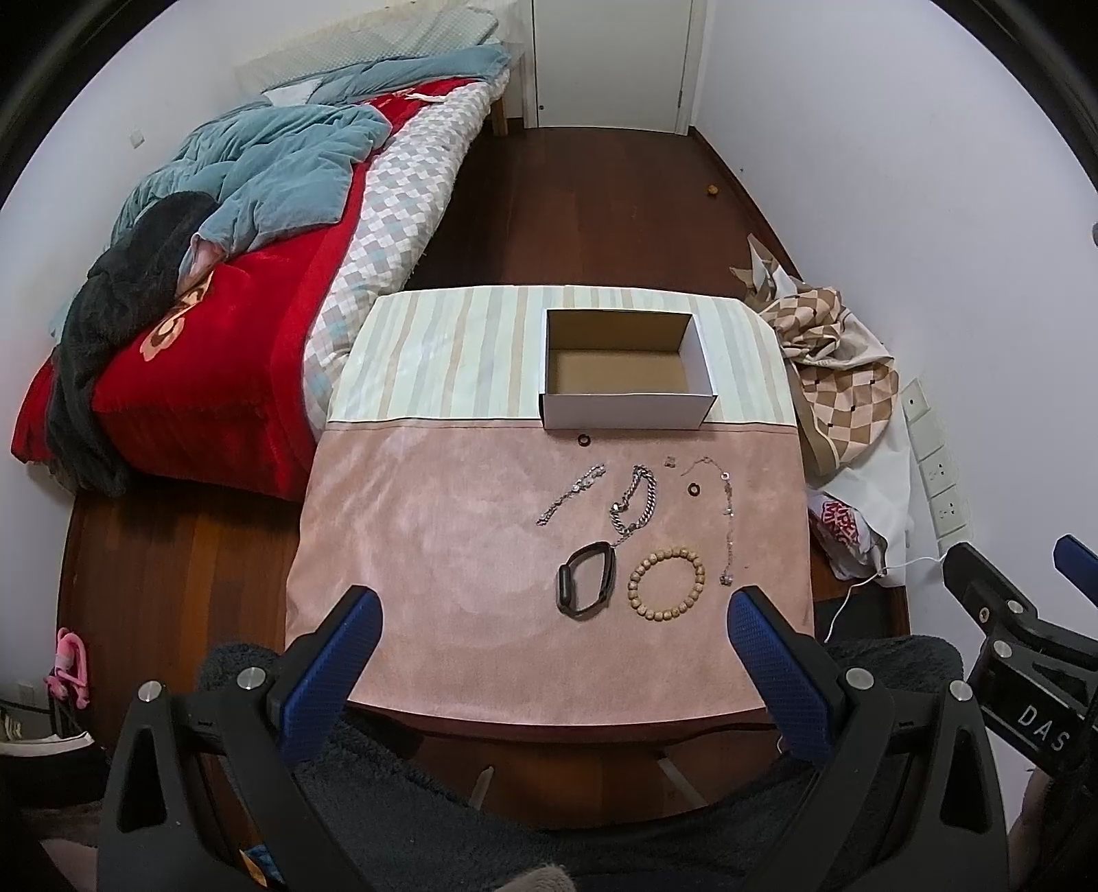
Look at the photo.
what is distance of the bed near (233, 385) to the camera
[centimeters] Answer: 46.9 cm
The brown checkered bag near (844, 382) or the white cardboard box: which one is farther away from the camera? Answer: The brown checkered bag
